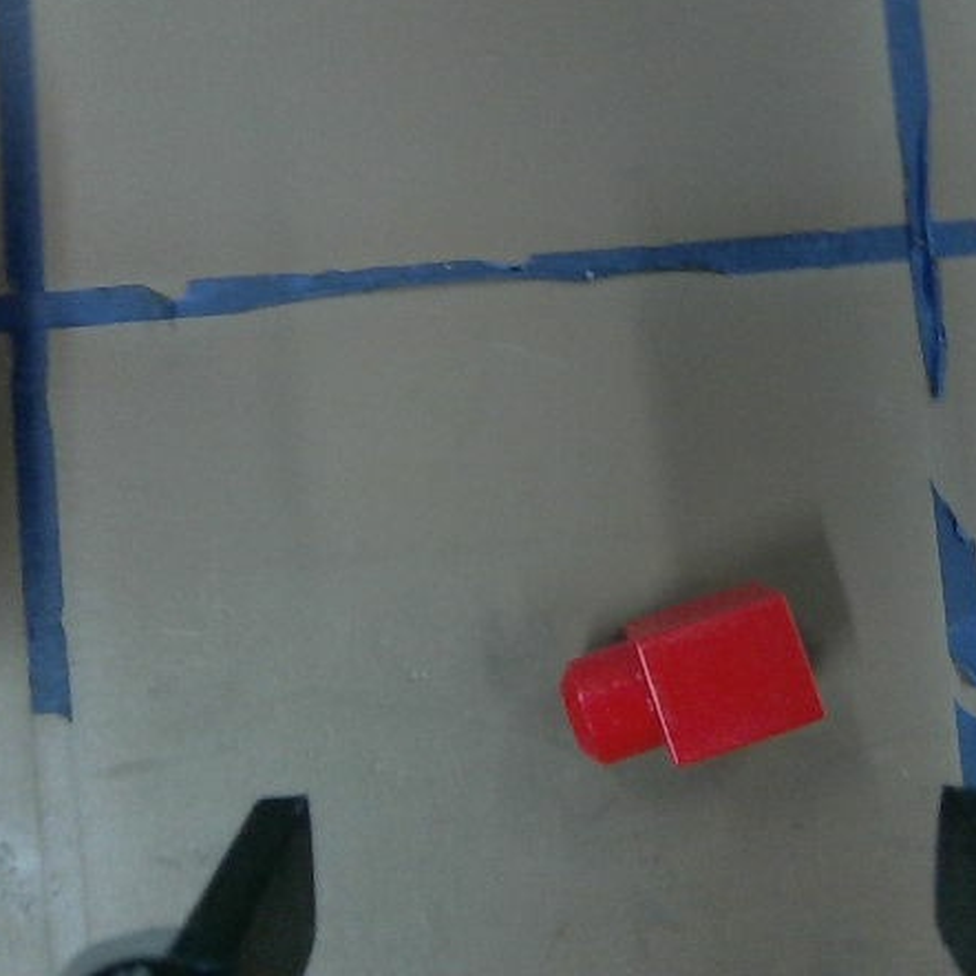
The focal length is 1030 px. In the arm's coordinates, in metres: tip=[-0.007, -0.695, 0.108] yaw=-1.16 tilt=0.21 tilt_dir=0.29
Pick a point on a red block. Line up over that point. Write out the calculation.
Red block: at (707, 676)
Spot straight below the gripper: (586, 724)
Gap right in the image ≈ 0.028 m
Gap up in the image ≈ 0.012 m
Image right, in the arm's axes = (cos(yaw), sin(yaw)) = (cos(-1.16), sin(-1.16)) = (0.399, -0.917)
Image up, in the arm's axes = (-sin(yaw), cos(yaw)) = (0.917, 0.399)
Move = gap right × image right + gap up × image up = 0.028 × (0.399, -0.917) + 0.012 × (0.917, 0.399) = (0.022, -0.021) m
New position = tip + move = (-0.007, -0.695) + (0.022, -0.021) = (0.015, -0.716) m
Length of the move = √(0.022² + (-0.021)²) = 0.030 m
Lined up to begin with (within 0.02 m)? 0.030 ≥ 0.02, so no
